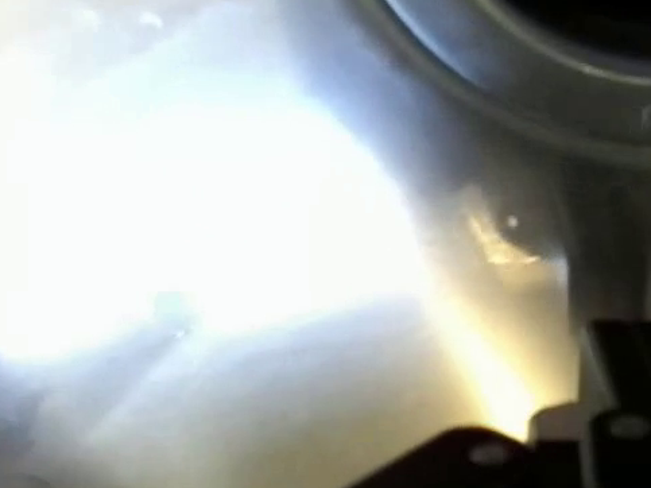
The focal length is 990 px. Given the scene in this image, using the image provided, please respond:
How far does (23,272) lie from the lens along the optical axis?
0.610 ft

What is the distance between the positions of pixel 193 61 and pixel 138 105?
1.3 cm

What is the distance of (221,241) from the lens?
0.179 m

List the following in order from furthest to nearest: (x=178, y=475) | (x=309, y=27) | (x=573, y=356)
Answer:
(x=178, y=475)
(x=573, y=356)
(x=309, y=27)

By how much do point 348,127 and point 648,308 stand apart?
0.212 ft

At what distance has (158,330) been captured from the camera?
191 millimetres

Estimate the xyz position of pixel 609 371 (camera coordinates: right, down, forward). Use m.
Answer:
(0.042, 0.019, 0.142)

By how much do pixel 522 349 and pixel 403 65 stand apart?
60mm

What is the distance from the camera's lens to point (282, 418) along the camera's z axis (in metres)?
0.200

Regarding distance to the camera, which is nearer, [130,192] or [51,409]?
[130,192]

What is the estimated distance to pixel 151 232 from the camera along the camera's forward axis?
0.179 metres

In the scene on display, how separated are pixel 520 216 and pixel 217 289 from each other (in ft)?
0.187

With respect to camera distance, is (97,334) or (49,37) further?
(97,334)

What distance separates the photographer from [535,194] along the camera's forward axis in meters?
0.167

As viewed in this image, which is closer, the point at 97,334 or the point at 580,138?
the point at 580,138

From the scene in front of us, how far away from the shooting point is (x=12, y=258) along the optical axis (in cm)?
18.4

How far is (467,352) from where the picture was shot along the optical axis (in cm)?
18.6

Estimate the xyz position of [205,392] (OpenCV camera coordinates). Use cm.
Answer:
(-2.3, 3.0, 19.8)

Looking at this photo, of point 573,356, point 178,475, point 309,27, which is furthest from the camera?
point 178,475

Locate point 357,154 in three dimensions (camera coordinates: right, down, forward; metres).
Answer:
(0.006, -0.015, 0.167)

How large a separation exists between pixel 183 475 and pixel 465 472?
4.30 inches

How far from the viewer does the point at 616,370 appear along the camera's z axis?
0.469 feet
